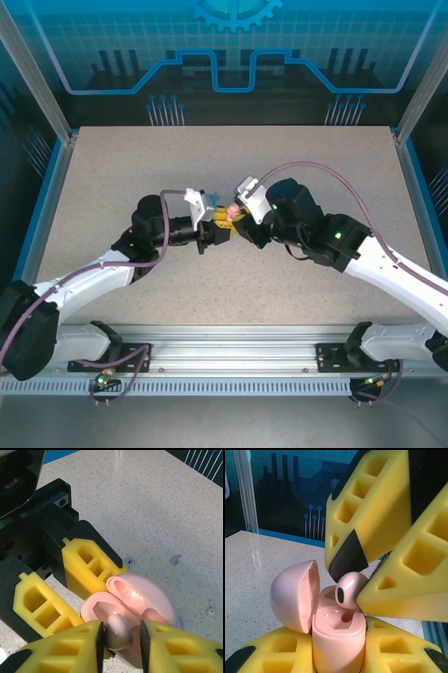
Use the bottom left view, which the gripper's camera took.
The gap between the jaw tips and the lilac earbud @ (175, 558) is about 357 mm.
